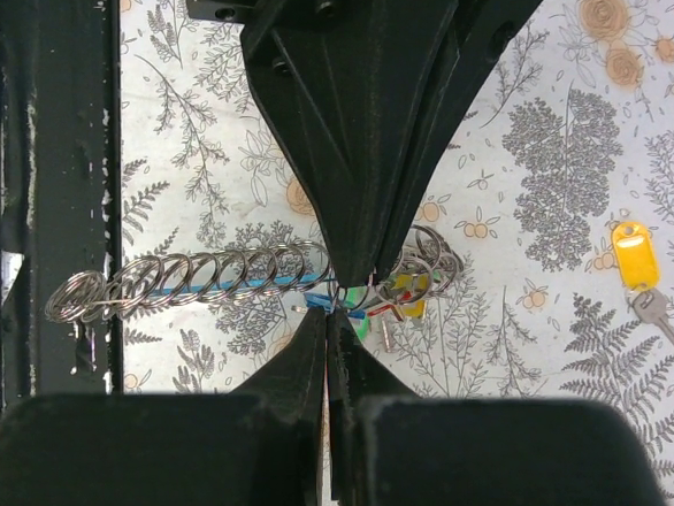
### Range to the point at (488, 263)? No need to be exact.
0.30 meters

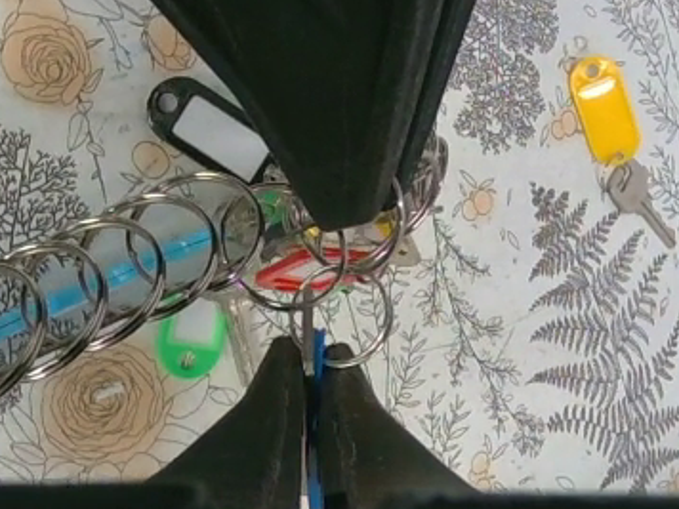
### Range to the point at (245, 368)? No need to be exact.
0.25 meters

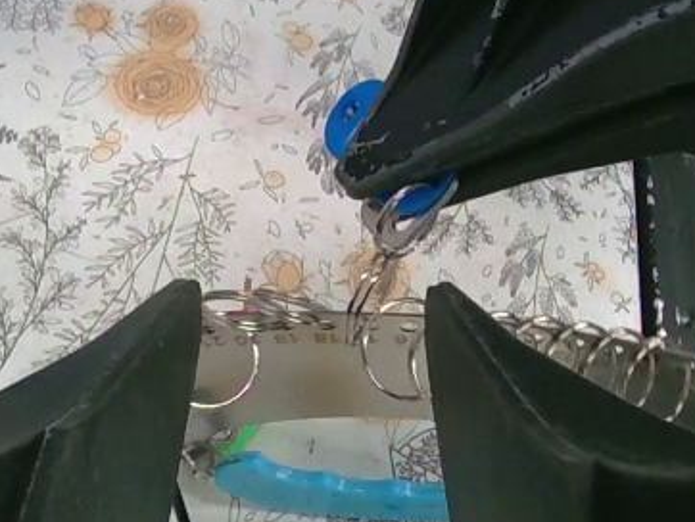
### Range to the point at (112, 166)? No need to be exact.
0.32 meters

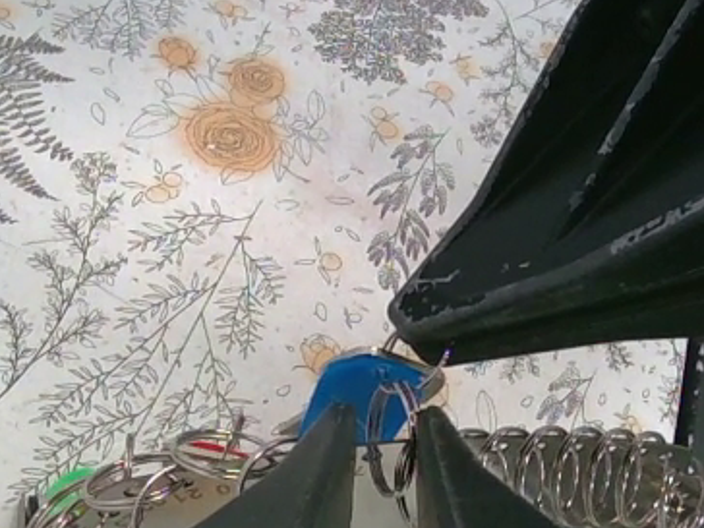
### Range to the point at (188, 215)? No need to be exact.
0.32 meters

